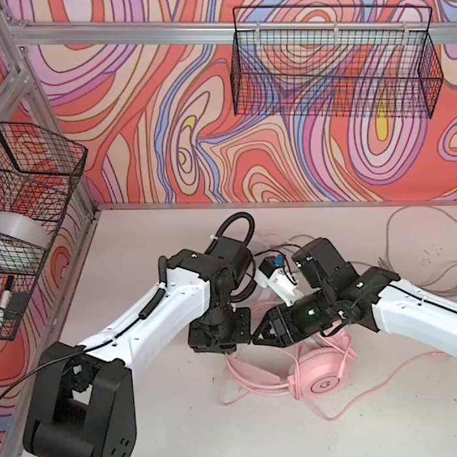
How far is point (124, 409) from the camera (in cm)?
47.2
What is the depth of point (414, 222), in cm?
122.1
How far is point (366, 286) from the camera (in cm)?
66.1
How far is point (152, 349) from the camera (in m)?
0.535
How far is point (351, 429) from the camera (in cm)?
87.2
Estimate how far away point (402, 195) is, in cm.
127.2
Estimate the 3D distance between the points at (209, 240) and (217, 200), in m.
0.535
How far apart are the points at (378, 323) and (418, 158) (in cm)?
66.5
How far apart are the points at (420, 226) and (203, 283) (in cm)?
73.7
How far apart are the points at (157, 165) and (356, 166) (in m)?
0.494
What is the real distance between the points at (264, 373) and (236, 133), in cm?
58.8
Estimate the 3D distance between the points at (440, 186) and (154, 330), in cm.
92.7
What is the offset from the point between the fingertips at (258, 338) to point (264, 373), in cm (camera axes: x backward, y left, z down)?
3.8, -1.3, 5.2
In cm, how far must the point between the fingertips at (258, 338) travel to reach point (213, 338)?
9.5
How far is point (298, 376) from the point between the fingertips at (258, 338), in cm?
10.5
